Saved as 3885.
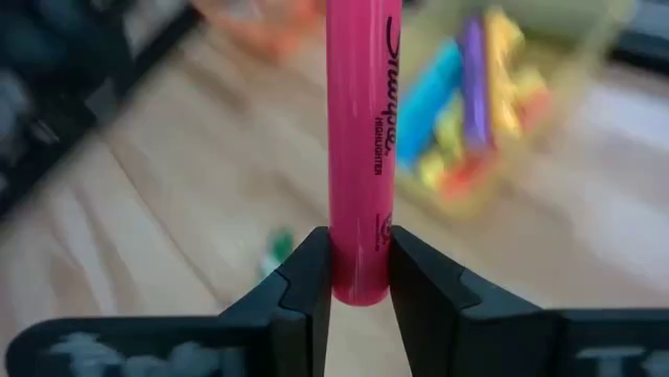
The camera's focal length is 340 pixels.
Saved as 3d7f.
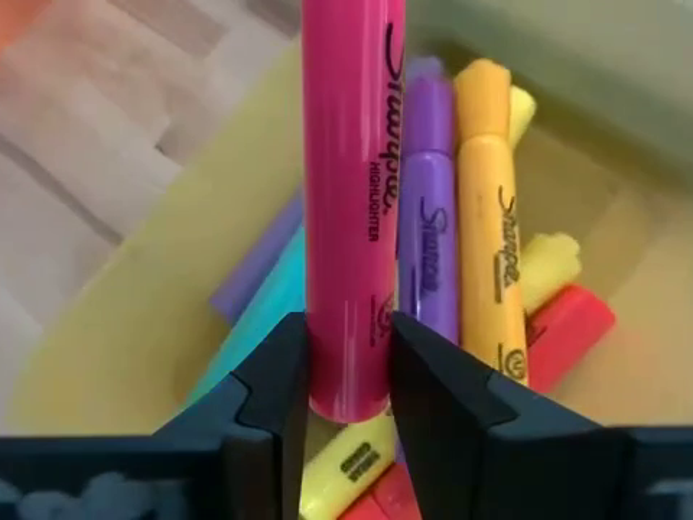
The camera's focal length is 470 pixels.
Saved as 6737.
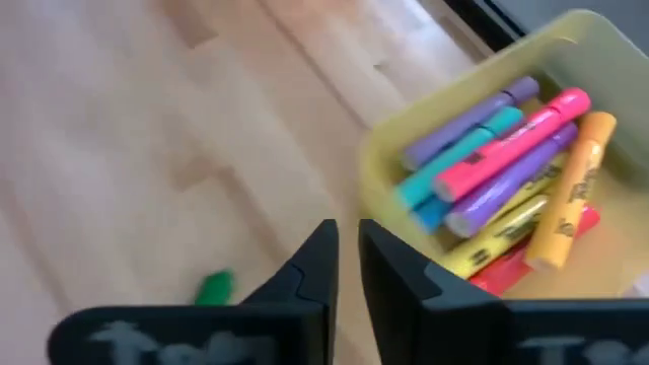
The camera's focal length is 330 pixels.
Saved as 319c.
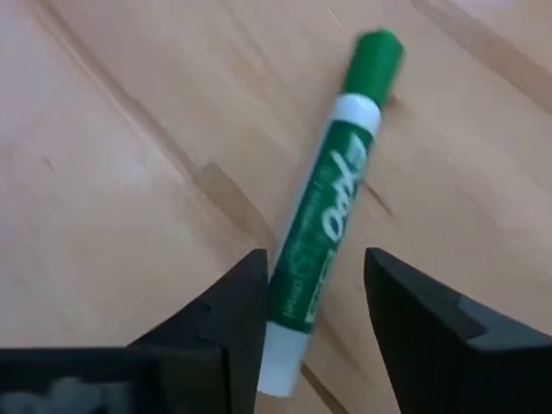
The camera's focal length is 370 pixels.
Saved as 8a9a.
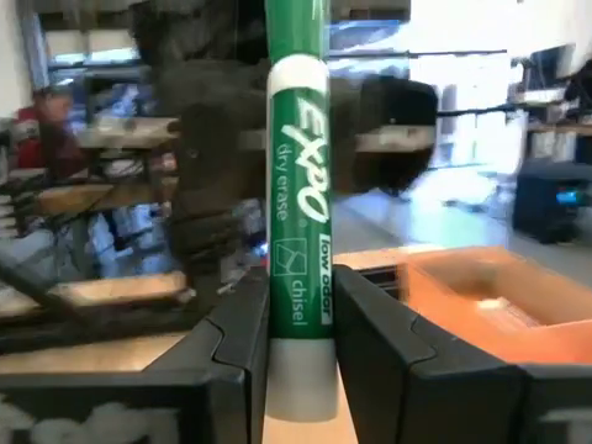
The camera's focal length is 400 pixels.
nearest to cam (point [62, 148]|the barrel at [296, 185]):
barrel at [296, 185]
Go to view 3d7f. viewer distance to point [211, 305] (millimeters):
179
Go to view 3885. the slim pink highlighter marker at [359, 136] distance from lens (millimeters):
86
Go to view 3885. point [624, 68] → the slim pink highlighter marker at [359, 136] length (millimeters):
277
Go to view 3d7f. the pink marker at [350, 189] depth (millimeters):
84
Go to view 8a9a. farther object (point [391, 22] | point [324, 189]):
point [391, 22]
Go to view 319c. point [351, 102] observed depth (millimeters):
118
